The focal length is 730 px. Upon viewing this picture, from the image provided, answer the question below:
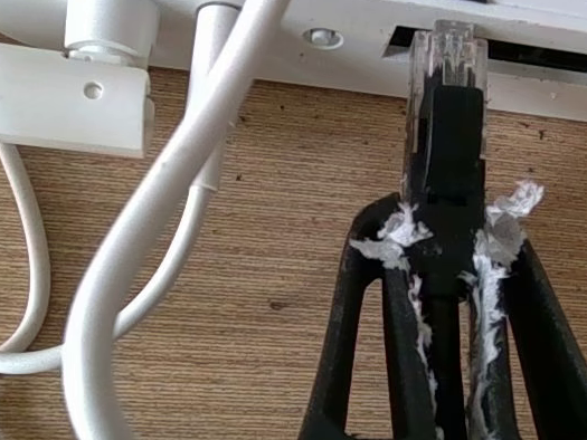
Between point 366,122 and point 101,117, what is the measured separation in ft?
0.187

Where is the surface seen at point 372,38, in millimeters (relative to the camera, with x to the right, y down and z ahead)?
(15, -33, 131)

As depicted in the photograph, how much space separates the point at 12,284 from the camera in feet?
0.456

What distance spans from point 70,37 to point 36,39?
0.027 meters

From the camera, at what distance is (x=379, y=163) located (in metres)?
0.151

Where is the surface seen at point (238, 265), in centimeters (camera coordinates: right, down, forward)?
(-1.0, 0.9, 14.3)

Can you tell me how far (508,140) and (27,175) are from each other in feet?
0.322

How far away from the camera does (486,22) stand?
122mm

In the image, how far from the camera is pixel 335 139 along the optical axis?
0.497 ft

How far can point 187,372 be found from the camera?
0.452ft

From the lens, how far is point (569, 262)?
150mm

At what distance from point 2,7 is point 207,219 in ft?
0.170

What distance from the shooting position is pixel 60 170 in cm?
14.5

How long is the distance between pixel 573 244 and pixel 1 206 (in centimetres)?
11.5

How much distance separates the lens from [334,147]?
0.151m

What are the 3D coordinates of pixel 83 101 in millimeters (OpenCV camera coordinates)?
(-32, -19, 119)

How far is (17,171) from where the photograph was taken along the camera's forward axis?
141mm
